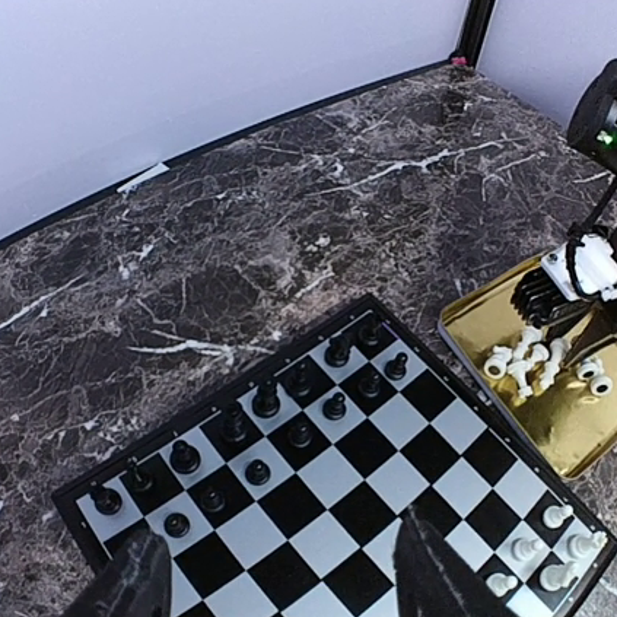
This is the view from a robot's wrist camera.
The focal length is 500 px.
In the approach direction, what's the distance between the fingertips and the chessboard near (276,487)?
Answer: 6.2 inches
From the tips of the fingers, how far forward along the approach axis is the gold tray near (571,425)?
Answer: 8.0 inches
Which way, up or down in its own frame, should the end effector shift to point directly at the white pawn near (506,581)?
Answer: down
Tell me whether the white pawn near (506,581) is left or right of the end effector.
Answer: right
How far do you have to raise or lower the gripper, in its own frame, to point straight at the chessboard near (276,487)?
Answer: down 5.9 inches
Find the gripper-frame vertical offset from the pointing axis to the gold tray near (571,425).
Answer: down 6.0 inches
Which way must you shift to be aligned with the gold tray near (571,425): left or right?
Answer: right
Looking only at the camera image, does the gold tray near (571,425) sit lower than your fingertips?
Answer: no
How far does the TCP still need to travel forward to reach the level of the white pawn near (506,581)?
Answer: 3.7 inches
